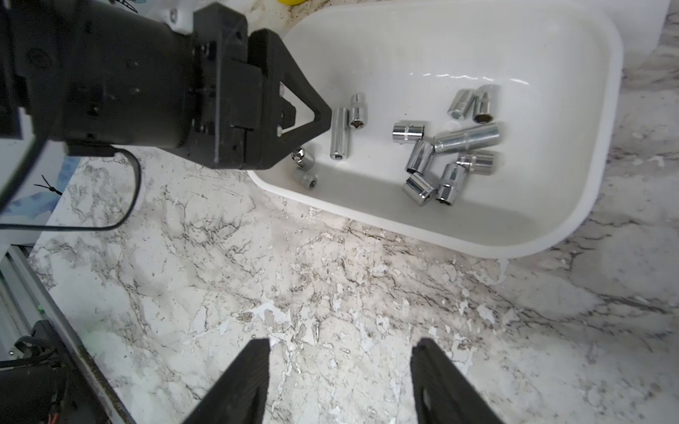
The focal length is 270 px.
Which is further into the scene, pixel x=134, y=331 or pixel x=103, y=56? pixel x=134, y=331
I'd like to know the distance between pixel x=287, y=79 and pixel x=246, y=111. around 0.04 m
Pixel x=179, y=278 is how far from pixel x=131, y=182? around 0.18 m
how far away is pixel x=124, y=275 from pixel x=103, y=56 around 0.35 m
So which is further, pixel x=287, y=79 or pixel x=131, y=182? pixel x=131, y=182
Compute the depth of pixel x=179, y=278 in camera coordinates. around 0.31 m
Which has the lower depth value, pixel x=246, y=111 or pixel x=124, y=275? pixel x=246, y=111
